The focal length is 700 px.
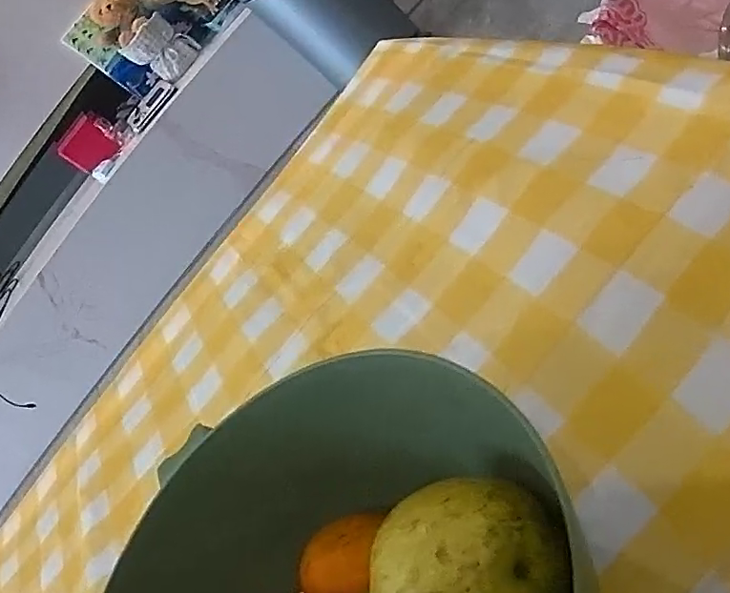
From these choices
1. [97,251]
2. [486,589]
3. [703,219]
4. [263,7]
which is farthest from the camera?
[97,251]

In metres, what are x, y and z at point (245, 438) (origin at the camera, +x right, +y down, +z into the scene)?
(-0.044, 0.052, 0.259)

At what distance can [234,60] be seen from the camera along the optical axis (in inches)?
63.93

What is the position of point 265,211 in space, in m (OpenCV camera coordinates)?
(-0.077, -0.069, 0.566)

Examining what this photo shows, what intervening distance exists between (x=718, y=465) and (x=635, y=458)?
32 mm

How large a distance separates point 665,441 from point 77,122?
1.85 m

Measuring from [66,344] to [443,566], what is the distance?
1679 mm

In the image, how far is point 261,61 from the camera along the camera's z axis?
164.9cm

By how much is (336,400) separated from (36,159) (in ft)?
5.94

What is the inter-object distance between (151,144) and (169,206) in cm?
16.0

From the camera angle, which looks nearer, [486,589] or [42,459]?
[486,589]

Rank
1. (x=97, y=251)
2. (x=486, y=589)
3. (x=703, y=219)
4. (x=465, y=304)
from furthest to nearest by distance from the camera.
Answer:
(x=97, y=251) > (x=465, y=304) > (x=703, y=219) > (x=486, y=589)

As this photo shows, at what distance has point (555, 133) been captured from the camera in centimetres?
36.7

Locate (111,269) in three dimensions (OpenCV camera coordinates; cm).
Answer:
(-61.1, -7.8, 167.3)

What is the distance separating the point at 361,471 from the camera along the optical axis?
0.840 feet

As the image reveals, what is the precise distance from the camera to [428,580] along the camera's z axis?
18.1 centimetres

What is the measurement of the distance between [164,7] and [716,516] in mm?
1809

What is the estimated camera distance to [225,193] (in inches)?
68.11

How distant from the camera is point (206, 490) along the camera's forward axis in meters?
0.26

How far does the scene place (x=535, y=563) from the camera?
0.18 meters

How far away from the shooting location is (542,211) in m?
0.34

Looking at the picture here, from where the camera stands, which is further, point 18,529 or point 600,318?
point 18,529

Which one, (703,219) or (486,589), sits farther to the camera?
(703,219)
